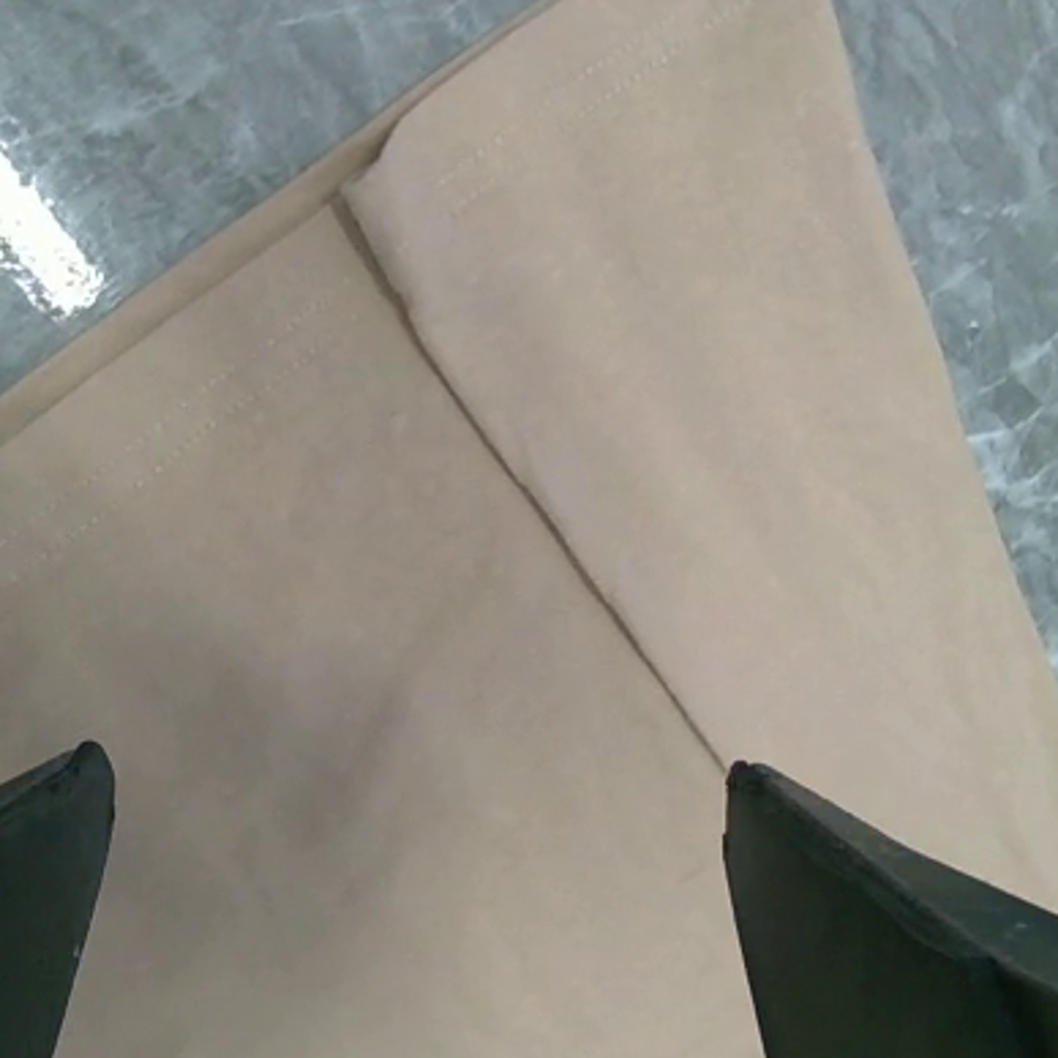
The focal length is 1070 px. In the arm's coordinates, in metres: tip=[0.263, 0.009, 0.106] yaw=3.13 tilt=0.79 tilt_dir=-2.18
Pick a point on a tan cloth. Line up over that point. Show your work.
Tan cloth: at (421, 612)
Spot straight below the gripper: (211, 635)
Gap right in the image ≈ 0.050 m
Gap up in the image ≈ 0.001 m
Image right, in the arm's axes = (cos(yaw), sin(yaw)) = (cos(3.13), sin(3.13)) = (-1.000, 0.012)
Image up, in the arm's axes = (-sin(yaw), cos(yaw)) = (-0.012, -1.000)
Move = gap right · image right + gap up · image up = 0.050 · (-1.000, 0.012) + 0.001 · (-0.012, -1.000) = (-0.050, 0.000) m
Goal = tip + move = (0.263, 0.009) + (-0.050, 0.000) = (0.213, 0.009) m
Distance to move = √((-0.050)² + 0.000²) = 0.050 m
Lined up already (within 0.02 m)? 0.050 ≥ 0.02, so no
